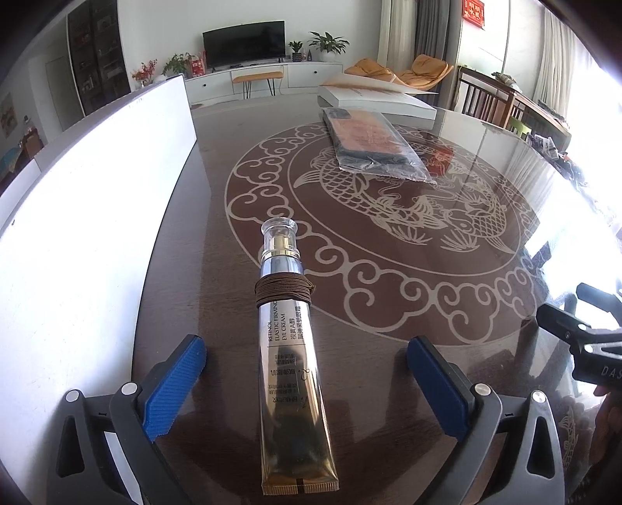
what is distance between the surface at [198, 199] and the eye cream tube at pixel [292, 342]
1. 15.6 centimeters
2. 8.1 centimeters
1. 15.6 centimeters
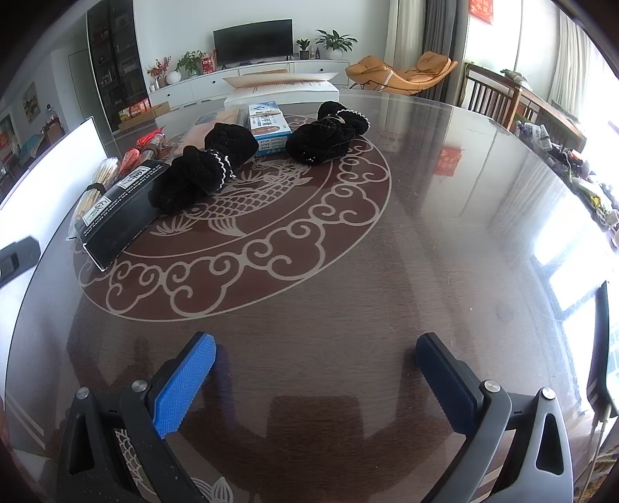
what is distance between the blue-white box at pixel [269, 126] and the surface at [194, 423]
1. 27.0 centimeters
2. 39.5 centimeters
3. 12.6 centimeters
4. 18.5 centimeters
1. 27.0 centimeters
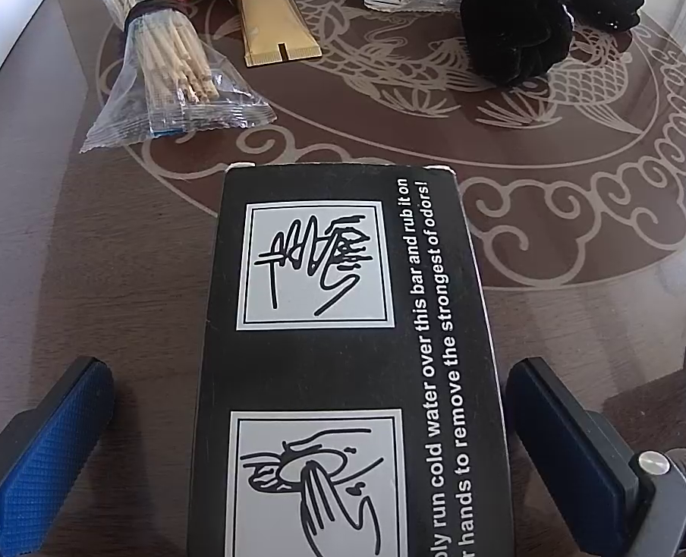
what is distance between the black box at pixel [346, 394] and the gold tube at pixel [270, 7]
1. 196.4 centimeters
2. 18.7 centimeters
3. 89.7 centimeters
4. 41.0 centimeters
2. 18.7 centimeters
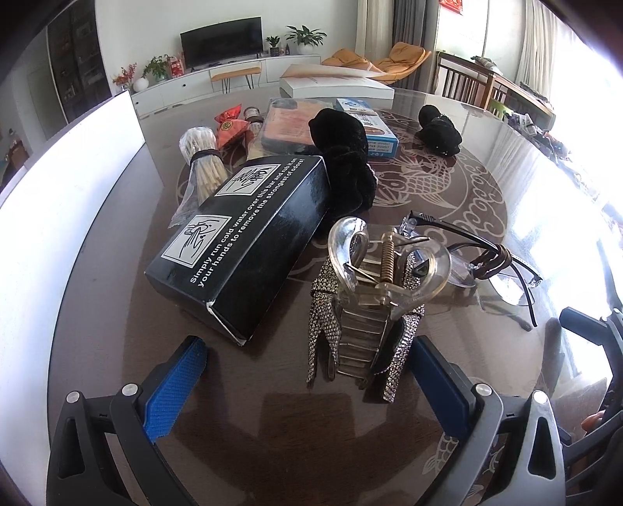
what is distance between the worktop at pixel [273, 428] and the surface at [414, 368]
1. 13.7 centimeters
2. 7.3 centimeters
2. 7.3 centimeters
